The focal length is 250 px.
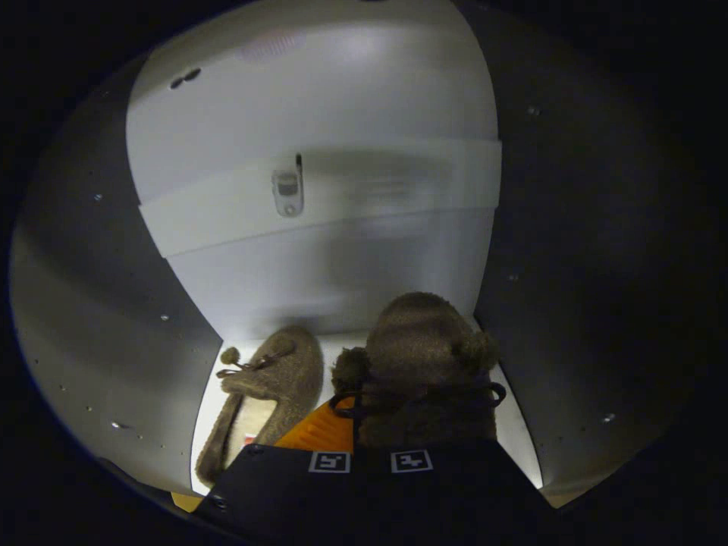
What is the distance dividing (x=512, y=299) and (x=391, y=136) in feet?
0.607

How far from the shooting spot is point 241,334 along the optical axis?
0.983ft

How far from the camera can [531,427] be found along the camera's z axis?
0.139m

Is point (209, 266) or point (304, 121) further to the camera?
point (209, 266)

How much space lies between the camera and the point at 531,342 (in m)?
0.161

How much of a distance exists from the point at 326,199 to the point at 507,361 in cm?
23.9

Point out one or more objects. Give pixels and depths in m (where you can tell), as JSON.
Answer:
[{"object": "open shoe cabinet", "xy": [306, 114], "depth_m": 0.147}, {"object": "small plastic fitting", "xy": [287, 193], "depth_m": 0.187}, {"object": "brown fuzzy slipper", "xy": [265, 387], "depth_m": 0.173}, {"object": "dark side wall", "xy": [564, 303], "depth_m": 0.121}, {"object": "grey side wall", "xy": [109, 303]}, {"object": "white cabinet floor", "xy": [340, 341], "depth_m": 0.294}]

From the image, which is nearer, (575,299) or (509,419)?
(575,299)

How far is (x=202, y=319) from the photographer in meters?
0.272

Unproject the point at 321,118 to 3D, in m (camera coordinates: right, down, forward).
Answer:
(-0.033, -0.133, 0.150)

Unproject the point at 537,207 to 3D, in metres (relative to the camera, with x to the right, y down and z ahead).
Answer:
(0.120, -0.054, 0.137)

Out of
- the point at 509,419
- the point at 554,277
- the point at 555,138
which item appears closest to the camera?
the point at 555,138

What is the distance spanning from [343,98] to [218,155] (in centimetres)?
11.2

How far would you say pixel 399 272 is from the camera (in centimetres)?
24.2

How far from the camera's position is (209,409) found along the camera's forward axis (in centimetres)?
20.6

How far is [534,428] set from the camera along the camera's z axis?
0.440 ft

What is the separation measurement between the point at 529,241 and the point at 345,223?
150mm

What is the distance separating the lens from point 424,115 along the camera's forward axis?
14.9 cm
